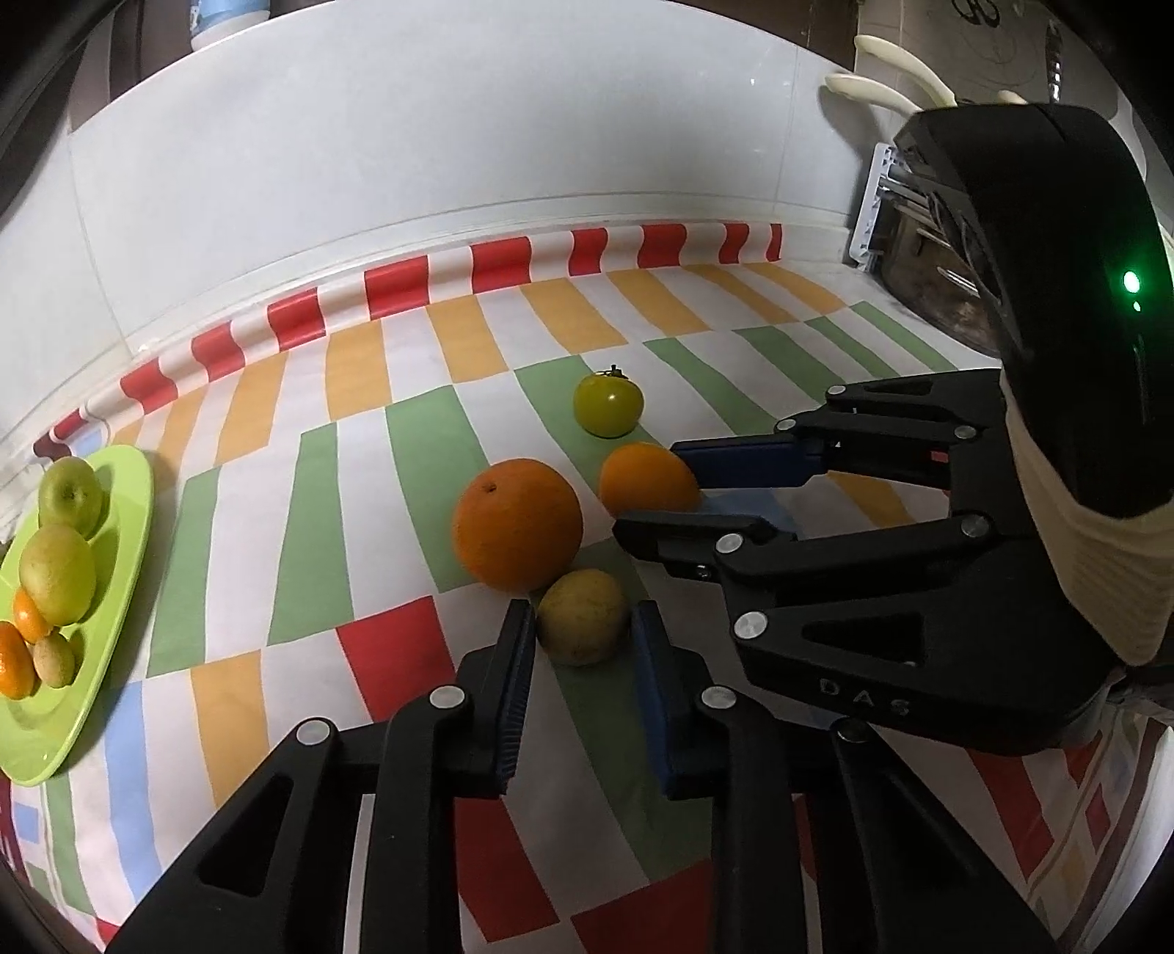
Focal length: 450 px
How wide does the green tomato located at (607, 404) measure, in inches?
1.2 inches

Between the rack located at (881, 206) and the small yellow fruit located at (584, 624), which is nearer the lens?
the small yellow fruit

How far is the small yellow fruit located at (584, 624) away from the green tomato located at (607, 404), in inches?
3.9 inches

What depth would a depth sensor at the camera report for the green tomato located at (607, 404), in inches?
7.2 inches

